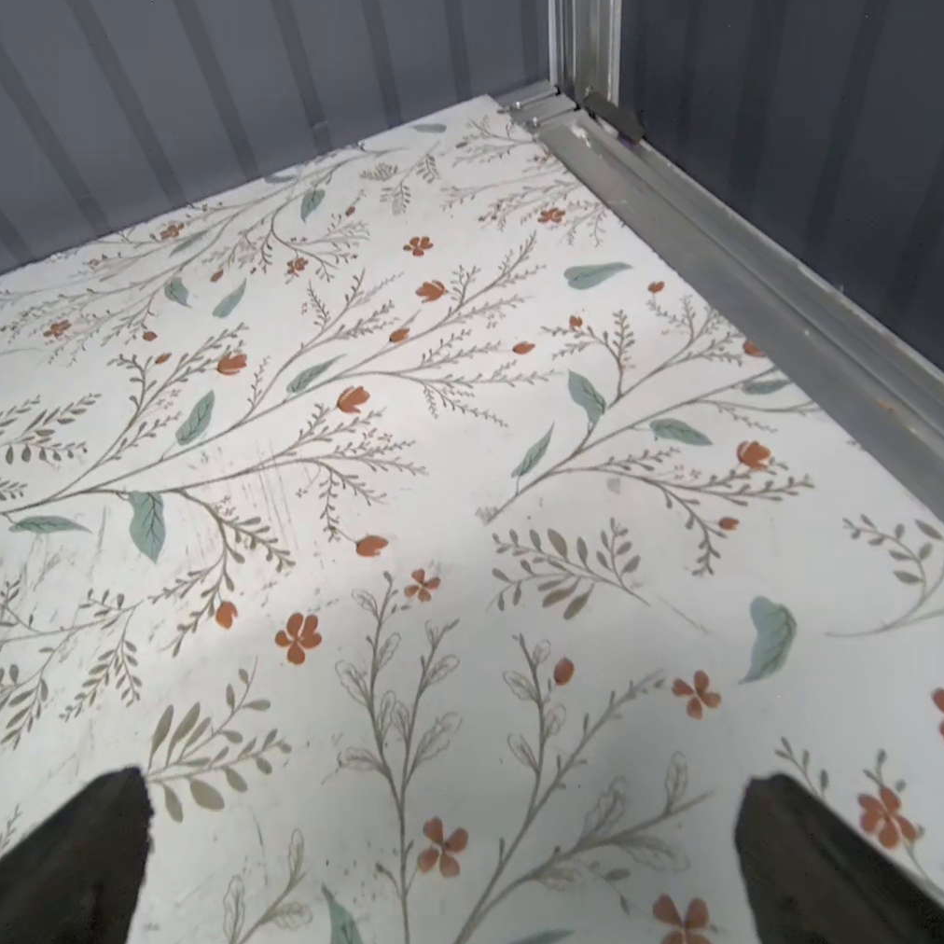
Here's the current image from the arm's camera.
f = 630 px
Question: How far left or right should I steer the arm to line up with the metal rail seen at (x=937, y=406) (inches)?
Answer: 7.7 inches right

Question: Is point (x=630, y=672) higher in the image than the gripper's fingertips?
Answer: yes

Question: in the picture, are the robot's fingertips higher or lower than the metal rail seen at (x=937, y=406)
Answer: lower

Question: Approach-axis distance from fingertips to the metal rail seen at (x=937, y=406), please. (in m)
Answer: 0.174 meters

